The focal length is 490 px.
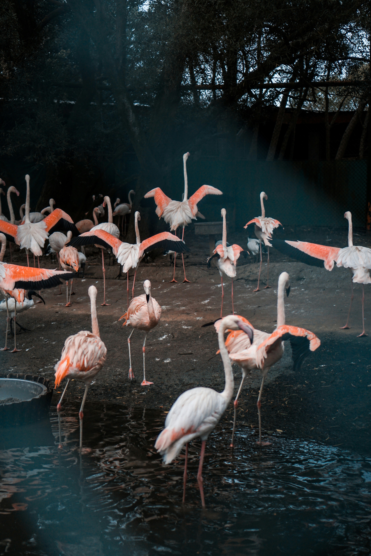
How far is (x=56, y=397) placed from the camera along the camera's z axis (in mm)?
4699

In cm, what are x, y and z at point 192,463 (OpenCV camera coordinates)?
(5, 128, 335)

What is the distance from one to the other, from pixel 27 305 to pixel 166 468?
12.2 ft

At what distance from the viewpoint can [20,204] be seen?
12.3m

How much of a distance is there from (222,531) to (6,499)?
4.36 feet

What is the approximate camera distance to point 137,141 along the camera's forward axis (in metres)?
8.95

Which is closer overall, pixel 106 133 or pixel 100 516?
pixel 100 516

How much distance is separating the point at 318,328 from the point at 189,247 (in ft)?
17.5

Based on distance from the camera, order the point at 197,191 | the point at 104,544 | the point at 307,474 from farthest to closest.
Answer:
the point at 197,191 → the point at 307,474 → the point at 104,544

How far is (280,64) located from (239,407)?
5.81m

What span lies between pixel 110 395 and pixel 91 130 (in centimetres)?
746

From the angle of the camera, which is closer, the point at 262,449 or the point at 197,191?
the point at 262,449

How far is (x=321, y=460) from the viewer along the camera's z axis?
3271mm

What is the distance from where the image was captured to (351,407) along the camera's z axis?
12.8 feet

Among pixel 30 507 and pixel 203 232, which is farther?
pixel 203 232

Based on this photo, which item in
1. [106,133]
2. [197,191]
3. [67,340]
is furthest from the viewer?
[106,133]

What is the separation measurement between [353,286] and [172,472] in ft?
11.6

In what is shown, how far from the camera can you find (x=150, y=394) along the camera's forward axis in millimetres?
4520

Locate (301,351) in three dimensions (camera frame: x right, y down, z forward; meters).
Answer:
(0.82, 0.52, 3.44)

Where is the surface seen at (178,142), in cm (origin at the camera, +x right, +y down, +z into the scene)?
(-15, -297, 1069)

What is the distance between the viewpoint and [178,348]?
5359mm

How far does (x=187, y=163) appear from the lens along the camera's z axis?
13.6 metres

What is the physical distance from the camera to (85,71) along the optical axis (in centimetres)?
1070
